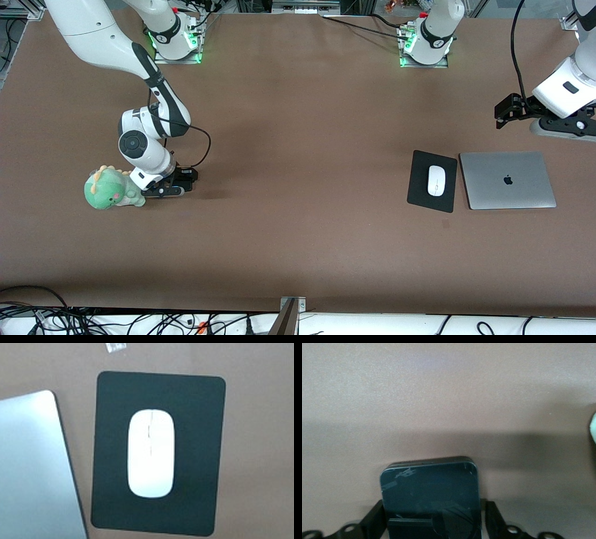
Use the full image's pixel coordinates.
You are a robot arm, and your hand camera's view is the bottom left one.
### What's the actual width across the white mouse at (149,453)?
About 60 mm

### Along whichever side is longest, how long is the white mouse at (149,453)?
About 115 mm

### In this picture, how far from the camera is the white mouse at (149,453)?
About 582 mm

